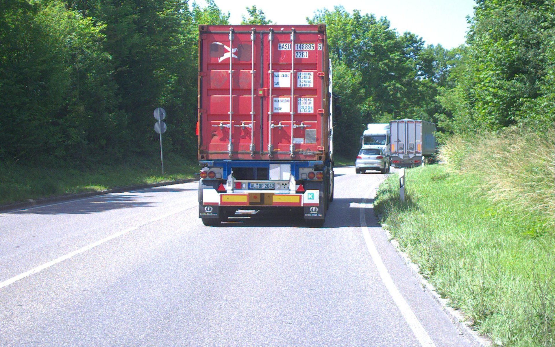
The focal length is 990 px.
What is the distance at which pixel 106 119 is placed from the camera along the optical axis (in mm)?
46613

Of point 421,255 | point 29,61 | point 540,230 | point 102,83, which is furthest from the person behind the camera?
point 102,83

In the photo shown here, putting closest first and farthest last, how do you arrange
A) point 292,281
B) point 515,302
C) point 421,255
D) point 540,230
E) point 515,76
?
point 515,302
point 292,281
point 421,255
point 540,230
point 515,76

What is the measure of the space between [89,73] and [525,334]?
129 feet

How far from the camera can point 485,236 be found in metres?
12.8

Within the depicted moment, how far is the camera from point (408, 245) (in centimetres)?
1373

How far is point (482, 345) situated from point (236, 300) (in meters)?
2.70

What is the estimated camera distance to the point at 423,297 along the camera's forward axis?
9.55 m

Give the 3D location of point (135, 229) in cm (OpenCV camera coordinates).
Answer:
(-238, 100, 1679)

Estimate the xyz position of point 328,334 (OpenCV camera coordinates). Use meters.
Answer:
(0.41, 1.28, 7.74)

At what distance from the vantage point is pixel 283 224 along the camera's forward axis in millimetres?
17841

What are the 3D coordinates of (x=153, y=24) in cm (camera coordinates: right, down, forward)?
(-646, -767, 5261)

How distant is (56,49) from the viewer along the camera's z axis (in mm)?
37978

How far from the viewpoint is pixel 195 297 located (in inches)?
371

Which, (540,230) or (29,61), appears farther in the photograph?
(29,61)

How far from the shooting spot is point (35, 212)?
67.8 feet

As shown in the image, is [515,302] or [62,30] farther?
[62,30]

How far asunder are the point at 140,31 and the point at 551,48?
91.0ft

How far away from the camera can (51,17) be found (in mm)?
38651

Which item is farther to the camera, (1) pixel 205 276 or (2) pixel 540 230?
(2) pixel 540 230

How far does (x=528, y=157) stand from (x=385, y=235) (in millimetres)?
6199

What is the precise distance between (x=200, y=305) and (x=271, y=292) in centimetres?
101

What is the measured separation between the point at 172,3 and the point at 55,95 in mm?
11285
